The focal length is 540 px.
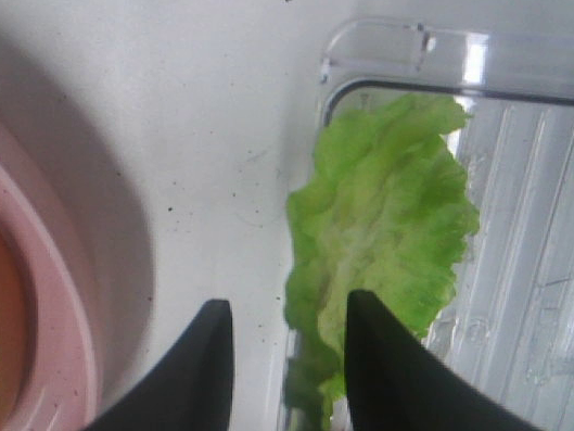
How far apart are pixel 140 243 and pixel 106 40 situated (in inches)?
2.58

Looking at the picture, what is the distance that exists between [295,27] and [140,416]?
0.387 ft

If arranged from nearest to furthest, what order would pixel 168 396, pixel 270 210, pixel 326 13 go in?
pixel 168 396 < pixel 326 13 < pixel 270 210

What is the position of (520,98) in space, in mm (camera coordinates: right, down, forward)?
(72, -36, 168)

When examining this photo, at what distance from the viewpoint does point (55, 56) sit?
0.16 metres

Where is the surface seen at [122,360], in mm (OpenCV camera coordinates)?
(-60, 52, 198)

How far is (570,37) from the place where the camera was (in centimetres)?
15.8

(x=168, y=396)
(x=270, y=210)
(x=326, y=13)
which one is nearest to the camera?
(x=168, y=396)

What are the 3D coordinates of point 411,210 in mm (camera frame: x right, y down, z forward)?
(38, -2, 164)

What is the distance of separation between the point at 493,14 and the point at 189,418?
137 mm

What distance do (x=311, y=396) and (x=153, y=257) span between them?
10.2 cm

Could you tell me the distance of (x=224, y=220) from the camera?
7.05 inches

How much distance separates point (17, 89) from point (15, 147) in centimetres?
1.9

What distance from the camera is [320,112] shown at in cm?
16.6

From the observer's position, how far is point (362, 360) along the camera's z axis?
0.10m

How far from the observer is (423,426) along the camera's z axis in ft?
0.24

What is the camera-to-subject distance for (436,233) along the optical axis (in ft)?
0.55

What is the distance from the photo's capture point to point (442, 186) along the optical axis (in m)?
0.17

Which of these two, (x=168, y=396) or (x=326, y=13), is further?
(x=326, y=13)

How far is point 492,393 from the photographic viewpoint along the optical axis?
20.8 centimetres

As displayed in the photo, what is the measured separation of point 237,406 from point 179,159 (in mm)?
96

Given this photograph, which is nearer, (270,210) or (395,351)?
(395,351)

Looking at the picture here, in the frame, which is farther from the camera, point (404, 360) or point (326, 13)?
point (326, 13)
